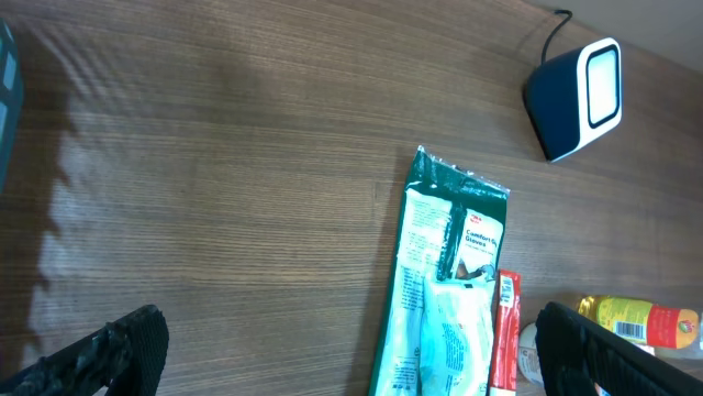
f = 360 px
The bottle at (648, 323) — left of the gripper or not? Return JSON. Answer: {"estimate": false}
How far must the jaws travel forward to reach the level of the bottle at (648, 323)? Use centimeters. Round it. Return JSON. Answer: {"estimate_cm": 21}
